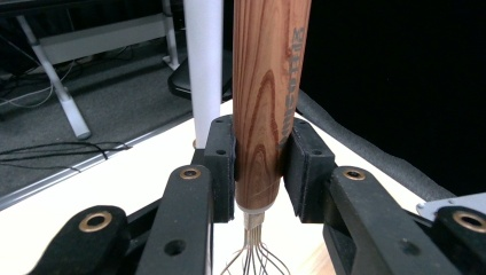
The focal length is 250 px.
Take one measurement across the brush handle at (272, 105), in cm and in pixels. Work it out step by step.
True size ≈ 2.2 cm
Edges: (234, 105), (295, 106)
Size in the image = √((295 - 234)² + (106 - 105)²) = 61 px
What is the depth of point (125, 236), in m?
0.062
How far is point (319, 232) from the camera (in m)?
0.432
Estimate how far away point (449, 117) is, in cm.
75.9
